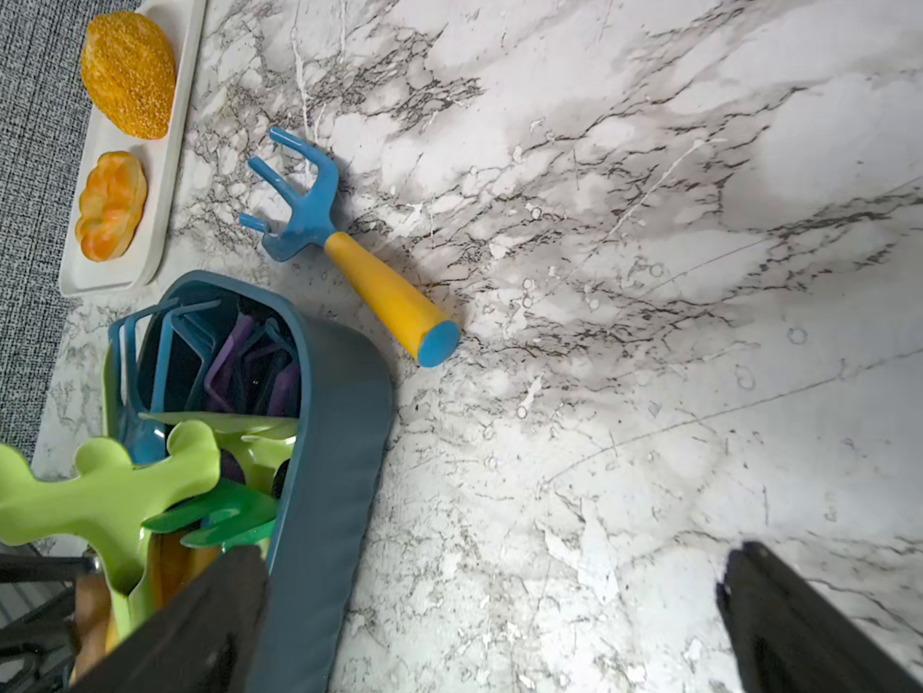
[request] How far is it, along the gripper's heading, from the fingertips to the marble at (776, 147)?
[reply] About 12.8 cm
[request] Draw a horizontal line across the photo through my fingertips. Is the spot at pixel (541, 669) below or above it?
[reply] Below
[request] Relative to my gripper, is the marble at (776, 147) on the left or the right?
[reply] Right
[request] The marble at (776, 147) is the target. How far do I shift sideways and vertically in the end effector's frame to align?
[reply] Right by 10.6 cm, up by 5.3 cm
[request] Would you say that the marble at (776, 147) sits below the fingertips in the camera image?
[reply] No
